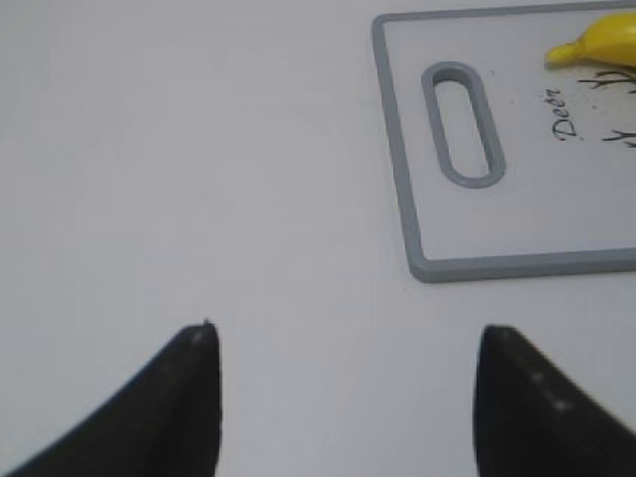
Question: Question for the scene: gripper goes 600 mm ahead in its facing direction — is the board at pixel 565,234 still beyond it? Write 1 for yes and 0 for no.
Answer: 0

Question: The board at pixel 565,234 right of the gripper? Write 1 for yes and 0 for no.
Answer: 1

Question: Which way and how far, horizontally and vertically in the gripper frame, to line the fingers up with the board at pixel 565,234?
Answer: right: 126 mm and down: 93 mm

